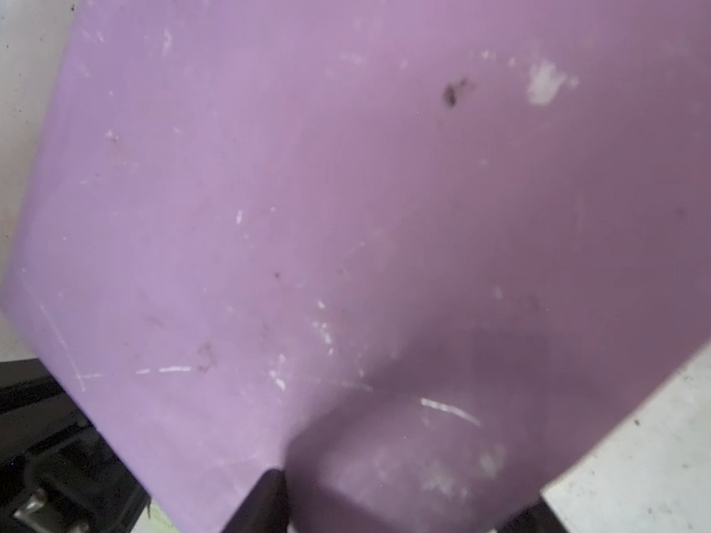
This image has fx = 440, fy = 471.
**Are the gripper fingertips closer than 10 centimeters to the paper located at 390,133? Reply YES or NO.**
YES

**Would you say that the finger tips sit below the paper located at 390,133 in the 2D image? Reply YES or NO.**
YES

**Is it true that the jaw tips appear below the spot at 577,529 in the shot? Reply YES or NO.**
NO

